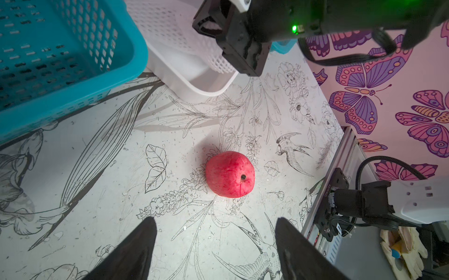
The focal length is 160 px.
Question: Is the closest approach of the TCP's axis to the small red apple within 0.03 m? Reply YES or NO.
Answer: NO

Question: How far in the gripper's pointing direction does the small red apple lie beyond the fingertips? Answer in a sentence.
Answer: The forward offset of the small red apple from the gripper's fingertips along the tool axis is 0.119 m.

